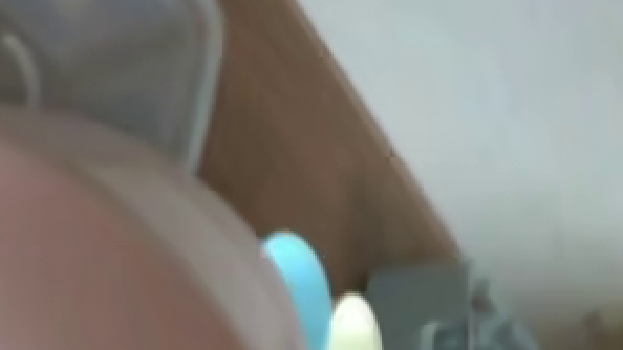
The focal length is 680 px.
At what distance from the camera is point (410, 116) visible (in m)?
0.749

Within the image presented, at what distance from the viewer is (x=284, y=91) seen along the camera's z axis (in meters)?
0.589

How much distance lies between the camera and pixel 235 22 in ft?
1.783

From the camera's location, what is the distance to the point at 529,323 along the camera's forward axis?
108.3cm

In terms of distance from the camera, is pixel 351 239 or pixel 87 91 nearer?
pixel 87 91

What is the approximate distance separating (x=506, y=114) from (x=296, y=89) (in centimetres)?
25.0

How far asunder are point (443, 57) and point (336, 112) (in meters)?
0.119

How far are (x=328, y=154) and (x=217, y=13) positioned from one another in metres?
0.311

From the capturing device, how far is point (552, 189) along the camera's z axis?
0.813m

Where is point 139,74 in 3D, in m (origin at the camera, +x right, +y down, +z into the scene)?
(-0.085, -0.049, 0.345)

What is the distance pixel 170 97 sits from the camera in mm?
324

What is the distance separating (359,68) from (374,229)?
6.49 inches

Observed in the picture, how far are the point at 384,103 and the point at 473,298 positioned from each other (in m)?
0.239

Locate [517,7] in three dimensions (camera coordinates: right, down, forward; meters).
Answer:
(0.185, -0.150, 0.622)

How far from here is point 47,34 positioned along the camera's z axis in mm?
359

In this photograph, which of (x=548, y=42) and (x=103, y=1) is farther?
(x=548, y=42)

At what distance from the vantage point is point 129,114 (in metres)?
0.334

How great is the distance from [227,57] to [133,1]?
0.191 metres

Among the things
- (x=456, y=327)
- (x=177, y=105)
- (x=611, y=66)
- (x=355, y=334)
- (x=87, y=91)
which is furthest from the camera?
(x=611, y=66)

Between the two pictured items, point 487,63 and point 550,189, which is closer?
point 487,63

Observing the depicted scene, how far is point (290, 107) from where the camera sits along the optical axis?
59.4cm

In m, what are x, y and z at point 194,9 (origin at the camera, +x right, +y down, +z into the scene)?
(-0.055, -0.078, 0.332)

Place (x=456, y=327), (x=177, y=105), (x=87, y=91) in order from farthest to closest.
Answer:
(x=456, y=327), (x=87, y=91), (x=177, y=105)
